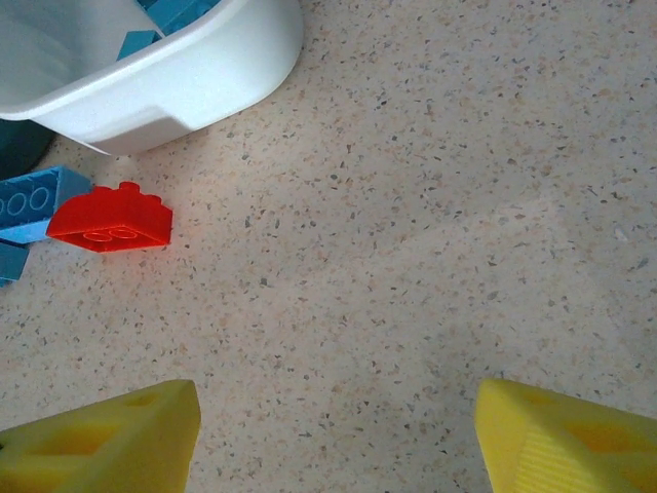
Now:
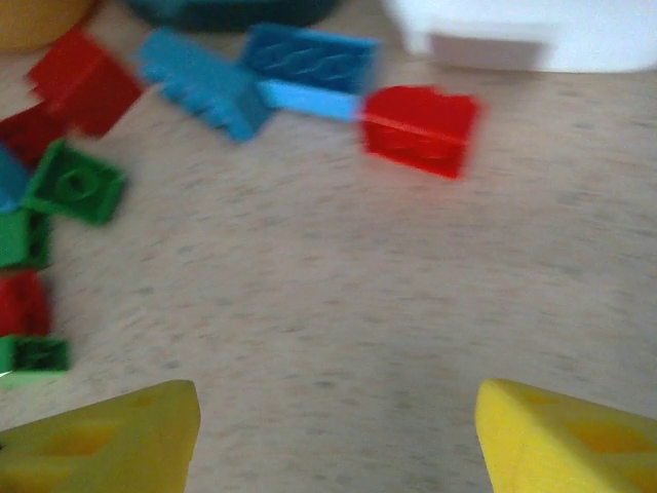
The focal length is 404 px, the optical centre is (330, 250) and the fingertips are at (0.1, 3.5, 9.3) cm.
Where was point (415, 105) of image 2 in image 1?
[88, 208]
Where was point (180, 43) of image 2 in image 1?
out of view
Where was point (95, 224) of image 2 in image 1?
out of view
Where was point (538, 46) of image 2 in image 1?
[168, 119]
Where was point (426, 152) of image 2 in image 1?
[120, 238]
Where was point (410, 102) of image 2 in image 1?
[84, 207]
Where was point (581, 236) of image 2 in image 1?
[263, 249]
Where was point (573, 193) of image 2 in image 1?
[249, 216]
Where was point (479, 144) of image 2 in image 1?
[178, 206]
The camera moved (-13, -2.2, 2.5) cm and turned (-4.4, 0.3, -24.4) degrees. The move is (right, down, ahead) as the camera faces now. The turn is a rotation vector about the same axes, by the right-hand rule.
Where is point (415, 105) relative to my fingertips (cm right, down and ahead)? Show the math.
Match in image 1: (88, 208)
Lens distortion: small
Without the rotation = (88, 208) rotated by (4.4, -0.3, 24.4) degrees = (127, 78)
Disparity in x = 127 − 415 = -288 px
Pixels from centre = 127 − 330 = -203 px
Depth = (focal length × move right − pixels from centre × move ahead) ÷ disparity = (404 × (-13) − (-203) × 2.5) ÷ (-288) = (-5252 − (-507.5)) ÷ (-288) = -4744.5 ÷ (-288) = 16.5 cm
Right of the camera = (x − centre x) × depth ÷ focal length = (415 − 330) × 16.5 ÷ 404 = 3.5 cm
Down from the camera = (y − centre y) × depth ÷ focal length = (105 − 250) × 16.5 ÷ 404 = -5.9 cm
From the fingertips = (right, down, depth) − fingertips = (3.5, -5.9, 16.5) − (0.1, 3.5, 9.3) = (3.4, -9.4, 7.2) cm
Between the fingers? no
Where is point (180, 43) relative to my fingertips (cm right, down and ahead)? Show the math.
Match in image 1: out of view, so can't triangulate
Depth by eye ≈ 19.1 cm
Right of the camera ≈ -7.2 cm
Down from the camera ≈ -9.9 cm
From the fingertips = (right, down, depth) − fingertips = (-7.2, -9.9, 19.1) − (0.1, 3.5, 9.3) = (-7.3, -13.4, 9.8) cm
Between the fingers? no
